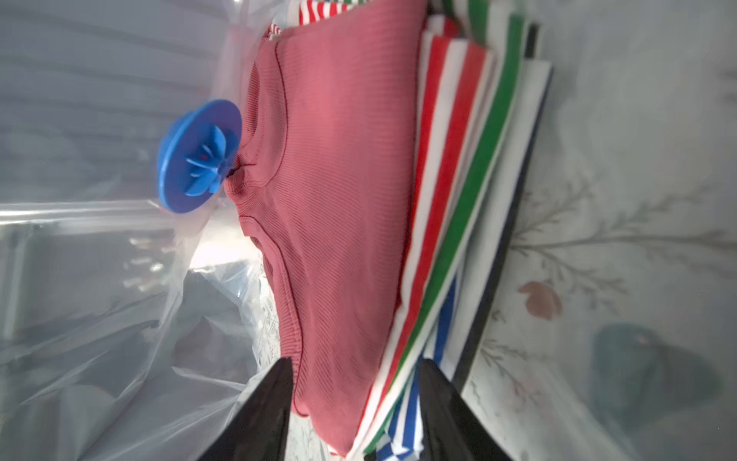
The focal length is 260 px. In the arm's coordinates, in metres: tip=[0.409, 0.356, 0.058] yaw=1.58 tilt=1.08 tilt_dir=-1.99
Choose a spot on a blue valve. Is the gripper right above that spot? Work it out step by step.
Blue valve: pixel (199, 155)
Spot straight below the gripper: (384, 364)
Offset right in the picture ≈ -0.050 m
Offset up in the picture ≈ 0.075 m
Picture right, in the arm's axes = (cos(yaw), sin(yaw)) = (cos(1.58), sin(1.58)) = (-0.009, 1.000)
Picture up, in the arm's axes = (-sin(yaw), cos(yaw)) = (-1.000, -0.009)
Move = offset right · picture right + offset up · picture up = -0.050 · (-0.009, 1.000) + 0.075 · (-1.000, -0.009) = (-0.075, -0.051) m
Target = tip + move = (0.409, 0.356) + (-0.075, -0.051) = (0.334, 0.305) m
Length of the move = √((-0.075)² + (-0.051)²) = 0.091 m
Lined up (within 0.02 m)? 0.091 ≥ 0.02, so no
